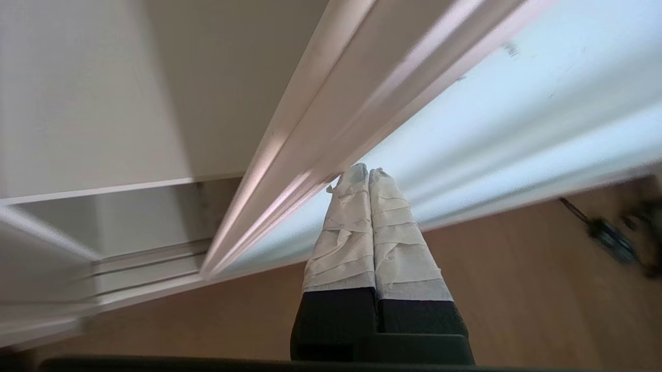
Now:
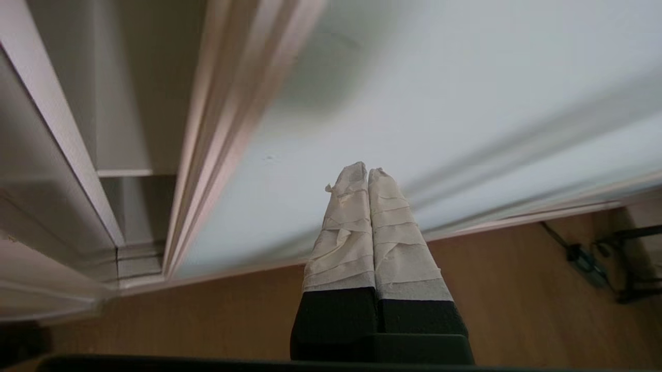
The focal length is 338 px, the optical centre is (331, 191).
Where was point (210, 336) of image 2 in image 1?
[207, 343]
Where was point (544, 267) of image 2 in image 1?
[564, 245]
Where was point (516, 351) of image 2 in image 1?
[536, 336]
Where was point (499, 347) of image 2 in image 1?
[518, 333]
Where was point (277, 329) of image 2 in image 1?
[279, 331]
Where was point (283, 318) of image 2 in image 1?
[284, 318]
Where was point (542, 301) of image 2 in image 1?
[563, 282]
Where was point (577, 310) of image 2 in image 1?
[602, 289]
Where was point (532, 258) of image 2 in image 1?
[551, 236]
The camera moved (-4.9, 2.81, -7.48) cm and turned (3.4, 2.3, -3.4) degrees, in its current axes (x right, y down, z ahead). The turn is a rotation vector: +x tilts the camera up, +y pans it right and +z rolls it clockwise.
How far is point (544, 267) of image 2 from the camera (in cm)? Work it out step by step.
Same point in image 1: (564, 245)
Lens distortion: small
With the camera's turn undone = (564, 245) rotated by (-3.4, -2.3, 3.4) degrees = (543, 277)
Disparity in y = 277 - 267 = 10 px
Pixels from centre = 277 - 191 = 86 px
Depth = (focal length * move down - pixels from centre * move ahead) / disparity = (338 * 2.81 - 86 * (-7.48)) / 10 = (949.78 - (-643.28)) / 10 = 1593.06 / 10 = 159.3 cm
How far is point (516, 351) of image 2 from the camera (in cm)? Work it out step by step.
Same point in image 1: (536, 336)
Lens distortion: small
With the camera's turn undone = (536, 336) rotated by (-3.4, -2.3, 3.4) degrees = (514, 368)
Disparity in y = 368 - 351 = 17 px
Pixels from centre = 368 - 191 = 177 px
Depth = (focal length * move down - pixels from centre * move ahead) / disparity = (338 * 2.81 - 177 * (-7.48)) / 17 = (949.78 - (-1323.96)) / 17 = 2273.74 / 17 = 133.7 cm
